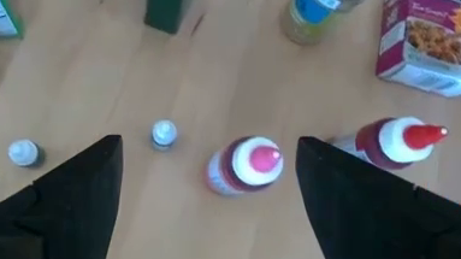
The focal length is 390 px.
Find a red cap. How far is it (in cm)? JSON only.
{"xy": [421, 135], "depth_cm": 23.0}
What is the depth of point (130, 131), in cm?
32.2
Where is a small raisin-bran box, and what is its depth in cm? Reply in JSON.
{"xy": [435, 34], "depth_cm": 32.8}
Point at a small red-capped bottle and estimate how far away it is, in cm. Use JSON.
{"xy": [394, 142], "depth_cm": 24.3}
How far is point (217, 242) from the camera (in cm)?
30.3
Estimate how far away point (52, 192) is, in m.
0.071
